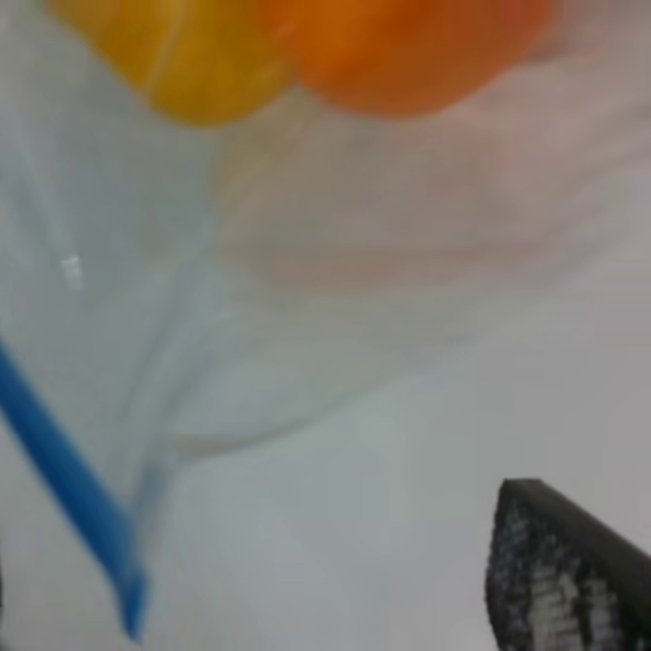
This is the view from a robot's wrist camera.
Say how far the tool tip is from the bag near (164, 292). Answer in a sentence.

The bag near (164, 292) sits 0.192 m from the gripper's fingertips.

